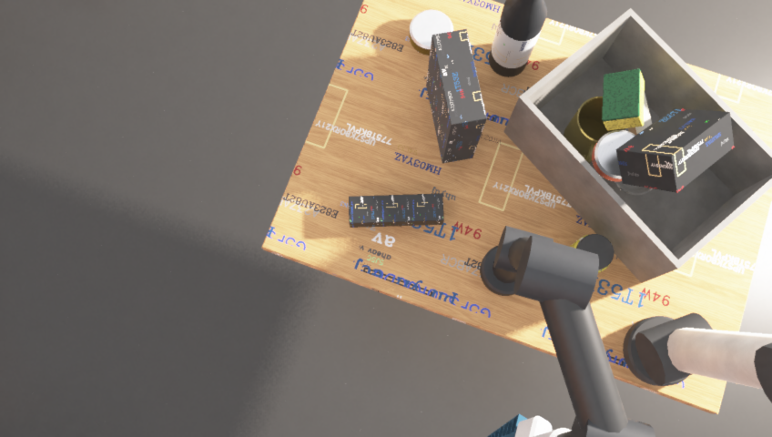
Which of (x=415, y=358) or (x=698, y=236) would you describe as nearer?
(x=698, y=236)

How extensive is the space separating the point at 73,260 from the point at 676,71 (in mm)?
1697

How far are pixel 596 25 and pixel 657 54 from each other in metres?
1.058

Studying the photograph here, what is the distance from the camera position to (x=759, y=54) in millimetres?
2191

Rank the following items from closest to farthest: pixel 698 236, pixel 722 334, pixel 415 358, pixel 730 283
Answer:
pixel 722 334 < pixel 698 236 < pixel 730 283 < pixel 415 358

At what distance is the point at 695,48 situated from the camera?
2.197m

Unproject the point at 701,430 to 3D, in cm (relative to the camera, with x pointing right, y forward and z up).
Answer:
(87.1, 193.9, -58.4)

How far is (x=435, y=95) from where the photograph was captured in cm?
126.2

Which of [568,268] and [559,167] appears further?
[559,167]

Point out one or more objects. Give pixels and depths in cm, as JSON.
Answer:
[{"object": "can", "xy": [427, 27], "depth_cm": 136.6}, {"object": "sponge", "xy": [623, 99], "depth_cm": 118.4}]

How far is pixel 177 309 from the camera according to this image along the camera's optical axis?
6.649 ft

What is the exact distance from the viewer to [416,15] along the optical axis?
1.374 m

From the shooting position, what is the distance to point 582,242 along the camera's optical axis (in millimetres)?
1202

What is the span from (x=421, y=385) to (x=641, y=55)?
1.098m

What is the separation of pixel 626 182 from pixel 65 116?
1731 mm

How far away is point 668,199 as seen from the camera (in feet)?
4.322

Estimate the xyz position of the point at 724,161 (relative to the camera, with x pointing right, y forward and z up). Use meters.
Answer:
(0.614, 1.276, 0.103)

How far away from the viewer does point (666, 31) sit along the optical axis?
7.254ft
